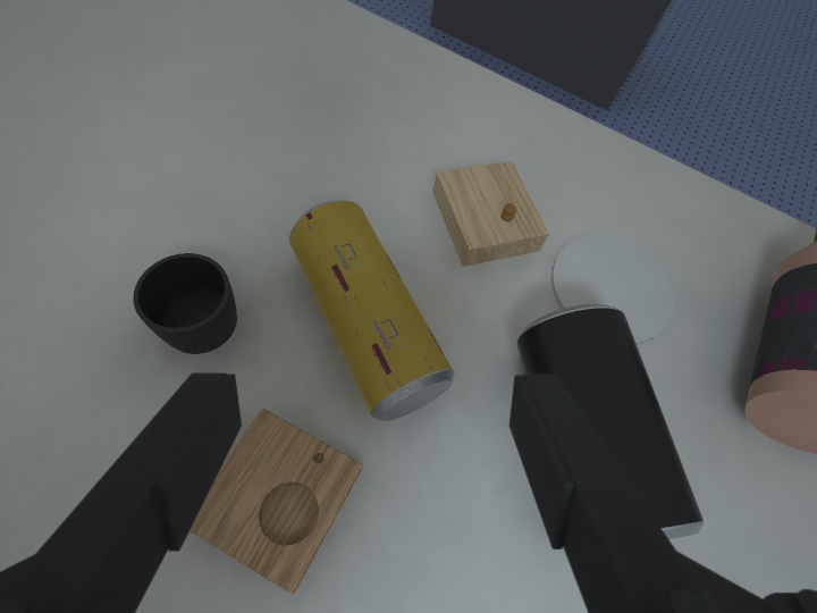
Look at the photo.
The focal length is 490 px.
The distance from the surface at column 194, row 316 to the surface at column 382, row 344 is 13.0 cm.
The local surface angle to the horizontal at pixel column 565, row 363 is 42 degrees.
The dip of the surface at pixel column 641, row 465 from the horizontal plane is 6 degrees.
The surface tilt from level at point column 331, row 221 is 5 degrees.
